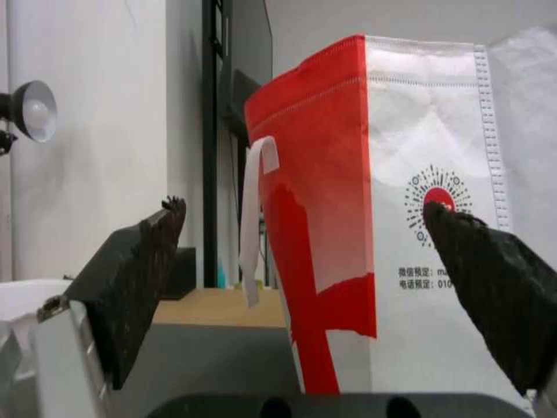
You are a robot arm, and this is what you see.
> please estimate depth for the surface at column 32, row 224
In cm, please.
Approximately 94.6 cm.
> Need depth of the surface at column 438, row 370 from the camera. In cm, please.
Somewhere near 17.9 cm.
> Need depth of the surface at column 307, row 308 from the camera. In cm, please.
22.5 cm from the camera.
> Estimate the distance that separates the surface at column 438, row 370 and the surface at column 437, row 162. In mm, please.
Somewhere around 104 mm.
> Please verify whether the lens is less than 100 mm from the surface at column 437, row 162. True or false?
False
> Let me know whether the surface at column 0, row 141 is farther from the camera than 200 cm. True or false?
False
